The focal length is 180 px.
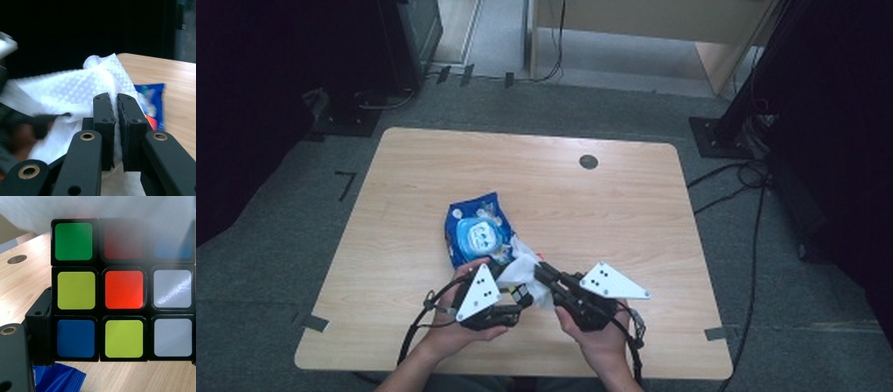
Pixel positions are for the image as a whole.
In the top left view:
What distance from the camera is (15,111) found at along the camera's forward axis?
0.163 m

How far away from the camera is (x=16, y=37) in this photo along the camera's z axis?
3.281ft

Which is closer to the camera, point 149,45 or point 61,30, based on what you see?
point 61,30

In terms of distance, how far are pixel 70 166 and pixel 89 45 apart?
137.3cm

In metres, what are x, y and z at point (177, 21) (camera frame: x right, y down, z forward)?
(0.605, -0.581, 1.341)

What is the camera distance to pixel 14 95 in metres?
0.158

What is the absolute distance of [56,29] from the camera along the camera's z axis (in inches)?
45.33

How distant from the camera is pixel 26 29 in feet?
3.363

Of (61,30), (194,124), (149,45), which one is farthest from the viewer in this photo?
(149,45)

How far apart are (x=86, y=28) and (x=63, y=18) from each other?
8.12 inches

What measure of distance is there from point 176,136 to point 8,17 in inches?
40.28

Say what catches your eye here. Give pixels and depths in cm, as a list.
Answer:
- wet wipe (65, 95): 12.9 cm

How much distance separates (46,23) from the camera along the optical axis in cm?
109.2

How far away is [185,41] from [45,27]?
124.4 centimetres

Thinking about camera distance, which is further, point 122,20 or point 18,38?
point 122,20

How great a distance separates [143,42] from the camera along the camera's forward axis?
4.869 ft

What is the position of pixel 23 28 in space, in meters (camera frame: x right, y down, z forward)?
(-0.425, -0.397, 1.015)

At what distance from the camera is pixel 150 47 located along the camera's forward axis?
1.468m
